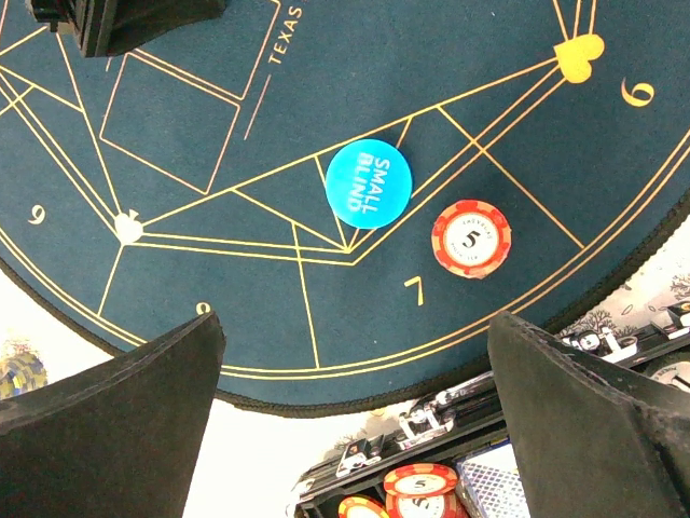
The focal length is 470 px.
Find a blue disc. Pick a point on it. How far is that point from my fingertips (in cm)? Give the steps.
Where the fingertips would meet: pixel (354, 322), depth ≈ 14.9 cm
Blue disc: pixel (368, 182), depth ≈ 26.4 cm
Ahead = object depth − fingertip depth = 26.4 − 14.9 = 11.5 cm
Right of the fingertips ≈ 0.7 cm
Down from the fingertips ≈ -6.4 cm
Straight-line distance = √(ahead² + right² + down²) = √(11.5² + 0.7² + (-6.4)²) = 13.2 cm
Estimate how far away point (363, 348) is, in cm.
28.4
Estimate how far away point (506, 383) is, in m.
0.133
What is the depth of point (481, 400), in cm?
25.2
